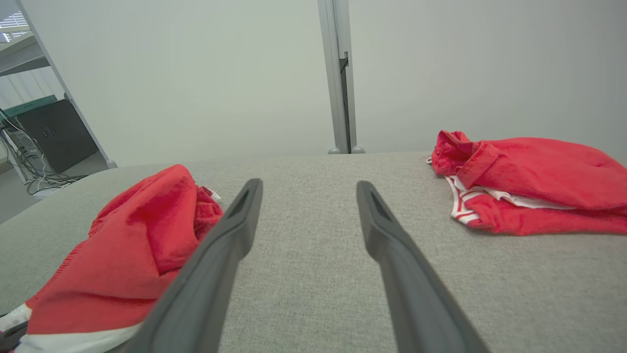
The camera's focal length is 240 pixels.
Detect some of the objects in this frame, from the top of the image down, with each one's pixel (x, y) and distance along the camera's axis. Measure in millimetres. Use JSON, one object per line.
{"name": "black computer case", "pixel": [58, 131], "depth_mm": 1605}
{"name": "red cloth", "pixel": [551, 152], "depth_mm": 265}
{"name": "red cloth", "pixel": [140, 241], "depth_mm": 189}

